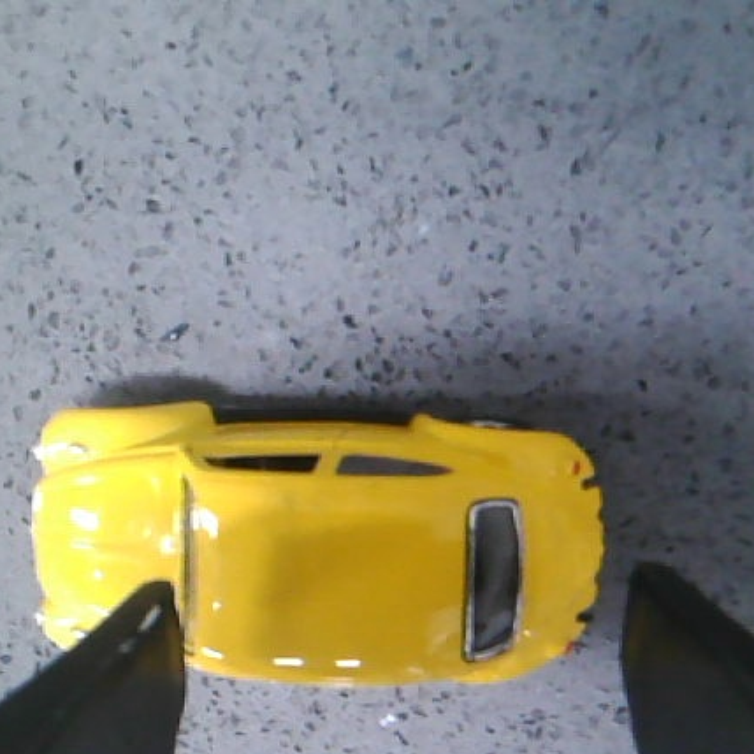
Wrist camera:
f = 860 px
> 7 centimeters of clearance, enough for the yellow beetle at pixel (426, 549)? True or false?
True
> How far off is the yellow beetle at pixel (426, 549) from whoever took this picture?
~5 inches
